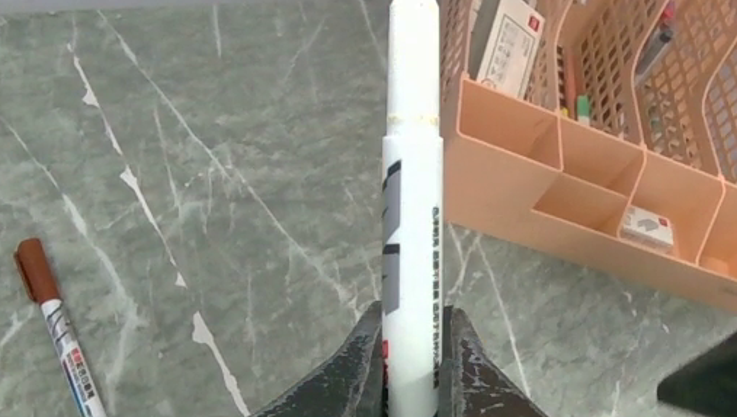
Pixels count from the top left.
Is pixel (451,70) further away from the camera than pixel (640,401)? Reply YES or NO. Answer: YES
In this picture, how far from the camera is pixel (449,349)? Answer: 0.106 m
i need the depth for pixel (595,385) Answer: 0.440 m
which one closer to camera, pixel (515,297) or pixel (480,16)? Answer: pixel (515,297)
